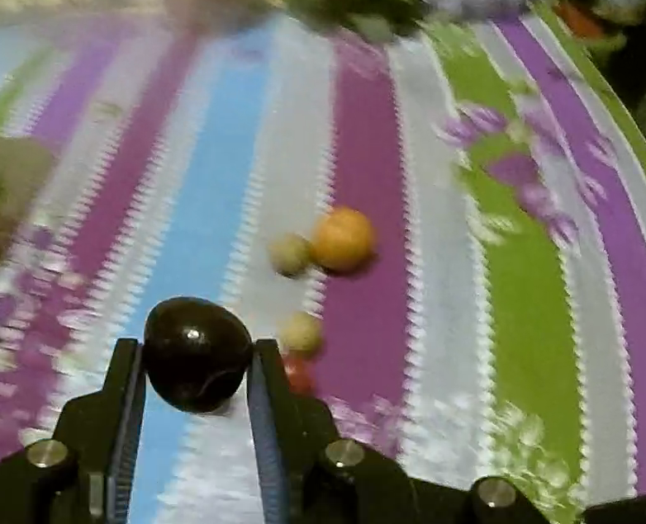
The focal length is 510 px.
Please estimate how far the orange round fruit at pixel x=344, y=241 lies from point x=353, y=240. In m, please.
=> I get 0.006 metres.
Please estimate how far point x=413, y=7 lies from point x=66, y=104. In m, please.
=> I get 0.409 metres.
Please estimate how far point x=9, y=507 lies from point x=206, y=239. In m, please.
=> I get 0.306 metres.
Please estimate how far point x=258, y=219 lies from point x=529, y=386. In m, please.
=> I get 0.221 metres.
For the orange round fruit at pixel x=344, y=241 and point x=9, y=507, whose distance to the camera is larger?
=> That would be the orange round fruit at pixel x=344, y=241.
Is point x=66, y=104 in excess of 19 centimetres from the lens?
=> yes
